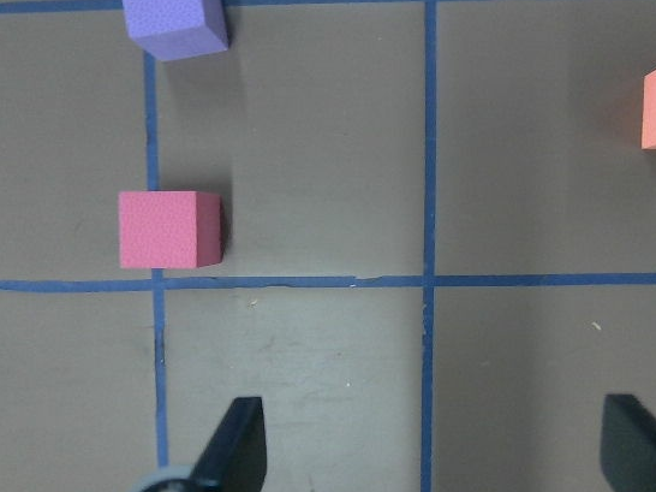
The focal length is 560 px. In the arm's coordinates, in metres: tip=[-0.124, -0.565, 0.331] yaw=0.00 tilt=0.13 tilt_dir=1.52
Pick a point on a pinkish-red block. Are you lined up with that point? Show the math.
Pinkish-red block: pixel (170, 230)
Where the gripper would land: (412, 284)
Gap right in the image ~ -0.188 m
Gap up in the image ~ 0.051 m
Image right, in the arm's axes = (cos(yaw), sin(yaw)) = (cos(0.00), sin(0.00)) = (1.000, 0.000)
Image up, in the arm's axes = (-sin(yaw), cos(yaw)) = (0.000, 1.000)
Move = gap right * image right + gap up * image up = -0.188 * (1.000, 0.000) + 0.051 * (0.000, 1.000) = (-0.188, 0.051) m
Target = tip + move = (-0.124, -0.565) + (-0.188, 0.051) = (-0.312, -0.514) m
Distance to move = sqrt((-0.188)**2 + 0.051**2) = 0.195 m
Lined up (within 0.02 m)? 0.195 >= 0.02, so no
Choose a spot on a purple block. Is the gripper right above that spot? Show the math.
Purple block: pixel (174, 16)
Where the gripper would land: (412, 284)
Gap right in the image ~ -0.173 m
Gap up in the image ~ 0.208 m
Image right, in the arm's axes = (cos(yaw), sin(yaw)) = (cos(0.00), sin(0.00)) = (1.000, 0.000)
Image up, in the arm's axes = (-sin(yaw), cos(yaw)) = (0.000, 1.000)
Move = gap right * image right + gap up * image up = -0.173 * (1.000, 0.000) + 0.208 * (0.000, 1.000) = (-0.173, 0.208) m
Target = tip + move = (-0.124, -0.565) + (-0.173, 0.208) = (-0.297, -0.357) m
Distance to move = sqrt((-0.173)**2 + 0.208**2) = 0.271 m
Lined up (within 0.02 m)? 0.271 >= 0.02, so no
